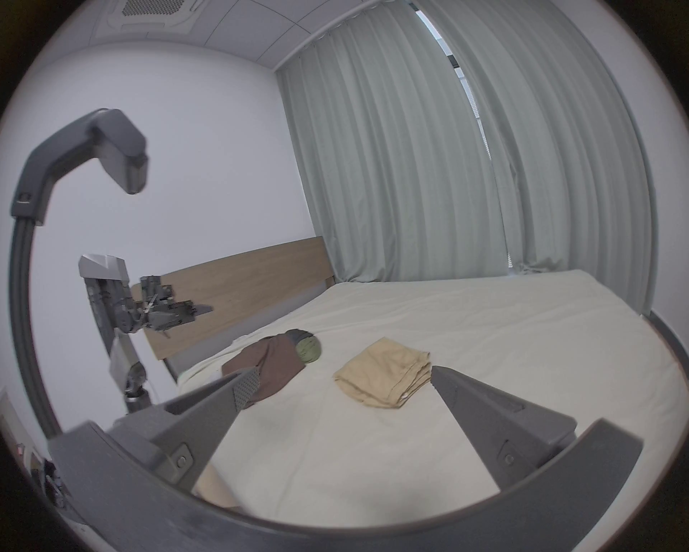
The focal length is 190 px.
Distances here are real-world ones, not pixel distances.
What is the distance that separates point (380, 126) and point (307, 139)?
696 mm

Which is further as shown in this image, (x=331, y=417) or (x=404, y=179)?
(x=404, y=179)

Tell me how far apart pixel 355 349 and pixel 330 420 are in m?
0.317

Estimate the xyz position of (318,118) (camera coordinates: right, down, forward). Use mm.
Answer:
(-221, -1407, 1335)

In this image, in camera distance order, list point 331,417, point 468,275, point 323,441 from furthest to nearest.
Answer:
1. point 468,275
2. point 331,417
3. point 323,441

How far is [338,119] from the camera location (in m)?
1.266

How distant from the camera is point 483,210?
96.8 centimetres

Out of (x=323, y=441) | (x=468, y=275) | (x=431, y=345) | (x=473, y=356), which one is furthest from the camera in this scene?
(x=468, y=275)

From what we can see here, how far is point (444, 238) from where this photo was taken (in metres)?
1.181

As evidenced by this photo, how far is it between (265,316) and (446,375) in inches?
50.90

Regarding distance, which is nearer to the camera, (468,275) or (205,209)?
(205,209)

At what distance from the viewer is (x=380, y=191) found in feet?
4.334

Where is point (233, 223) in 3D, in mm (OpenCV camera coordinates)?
(-736, -357, 1105)

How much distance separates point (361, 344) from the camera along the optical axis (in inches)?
29.05

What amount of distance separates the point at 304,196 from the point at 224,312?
4.045 feet

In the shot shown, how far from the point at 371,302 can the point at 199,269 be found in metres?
1.042

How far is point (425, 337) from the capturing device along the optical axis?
65.9 centimetres

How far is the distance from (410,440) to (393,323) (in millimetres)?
547

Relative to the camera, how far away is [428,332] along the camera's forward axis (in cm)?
69.0

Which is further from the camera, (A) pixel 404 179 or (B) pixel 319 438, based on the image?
(A) pixel 404 179

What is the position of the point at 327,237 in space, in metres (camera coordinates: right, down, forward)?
(-0.151, -0.366, 1.700)

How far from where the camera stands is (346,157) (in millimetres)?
1349

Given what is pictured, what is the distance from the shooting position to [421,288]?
3.863ft
